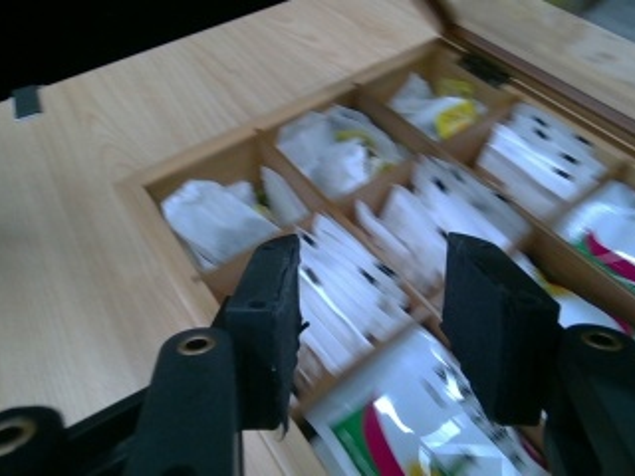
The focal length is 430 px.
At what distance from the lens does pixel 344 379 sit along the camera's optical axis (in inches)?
6.35

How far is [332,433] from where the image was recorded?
0.16 m

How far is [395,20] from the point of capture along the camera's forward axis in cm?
44.9

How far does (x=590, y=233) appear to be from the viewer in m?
0.20

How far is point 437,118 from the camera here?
263 millimetres

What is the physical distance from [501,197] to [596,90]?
13.3 cm

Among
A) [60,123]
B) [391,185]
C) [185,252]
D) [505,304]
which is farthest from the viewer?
[60,123]

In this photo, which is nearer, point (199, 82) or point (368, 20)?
point (199, 82)

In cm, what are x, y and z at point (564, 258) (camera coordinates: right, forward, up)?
(11.0, 18.7, -0.9)

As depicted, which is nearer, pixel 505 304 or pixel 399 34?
pixel 505 304

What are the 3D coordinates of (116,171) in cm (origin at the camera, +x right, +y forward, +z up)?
(-15.4, 33.8, 5.1)

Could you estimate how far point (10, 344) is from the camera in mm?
257

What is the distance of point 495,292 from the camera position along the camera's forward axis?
0.07 meters

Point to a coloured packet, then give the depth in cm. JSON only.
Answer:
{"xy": [393, 425], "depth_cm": 15.4}

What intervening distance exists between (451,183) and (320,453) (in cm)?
13.3

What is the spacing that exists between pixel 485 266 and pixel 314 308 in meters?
0.11

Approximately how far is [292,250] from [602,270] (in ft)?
0.50

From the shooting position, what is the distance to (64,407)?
232 millimetres
